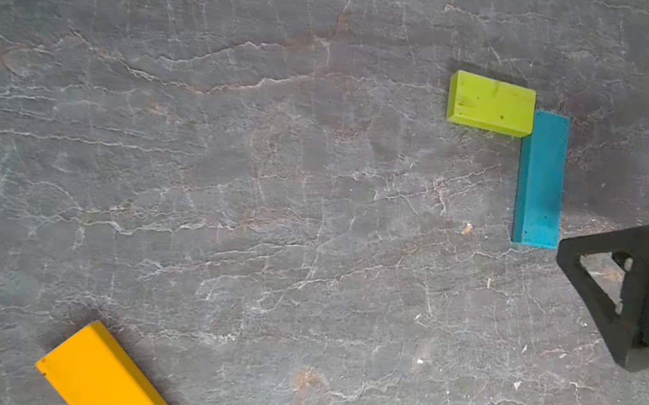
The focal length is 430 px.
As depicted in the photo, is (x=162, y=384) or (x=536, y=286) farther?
(x=536, y=286)

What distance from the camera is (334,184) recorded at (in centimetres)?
27.8

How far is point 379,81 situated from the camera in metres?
0.285

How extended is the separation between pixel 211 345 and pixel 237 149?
11.0cm

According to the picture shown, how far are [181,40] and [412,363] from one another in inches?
9.19

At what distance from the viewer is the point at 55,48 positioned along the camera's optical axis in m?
0.269

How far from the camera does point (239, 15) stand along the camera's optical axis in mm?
279

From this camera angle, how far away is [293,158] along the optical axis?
276mm

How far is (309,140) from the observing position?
0.912 feet

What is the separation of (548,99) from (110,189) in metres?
0.291

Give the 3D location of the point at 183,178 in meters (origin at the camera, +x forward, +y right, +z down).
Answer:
(0.270, -0.078, -0.012)

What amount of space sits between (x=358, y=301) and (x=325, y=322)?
0.95 inches

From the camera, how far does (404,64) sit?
0.942ft

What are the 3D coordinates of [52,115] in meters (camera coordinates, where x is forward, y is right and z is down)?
(0.266, -0.141, -0.043)

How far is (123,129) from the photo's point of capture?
269 mm

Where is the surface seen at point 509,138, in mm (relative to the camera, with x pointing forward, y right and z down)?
(291, 134, -43)

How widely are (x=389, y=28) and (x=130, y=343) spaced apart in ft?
0.782

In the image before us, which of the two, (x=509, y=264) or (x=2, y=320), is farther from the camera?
(x=509, y=264)

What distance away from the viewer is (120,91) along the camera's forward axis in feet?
0.886

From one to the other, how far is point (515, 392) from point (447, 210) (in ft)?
0.431
